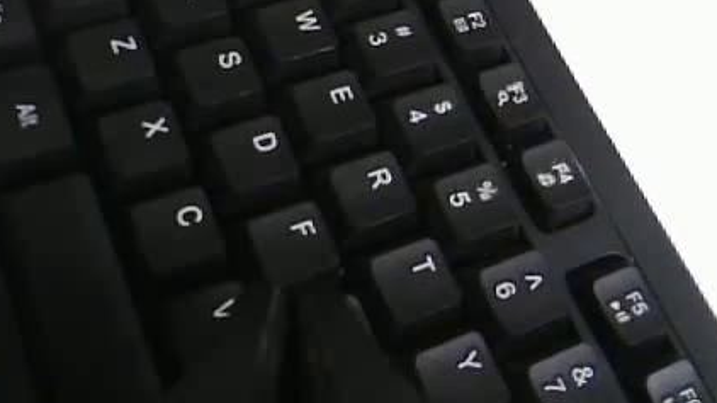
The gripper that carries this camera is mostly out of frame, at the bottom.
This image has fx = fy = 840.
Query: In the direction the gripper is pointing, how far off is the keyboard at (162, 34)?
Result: 6.5 cm
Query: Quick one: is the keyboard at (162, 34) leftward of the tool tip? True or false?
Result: True
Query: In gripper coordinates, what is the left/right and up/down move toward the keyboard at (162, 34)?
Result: Left by 2.4 cm; up by 3.7 cm
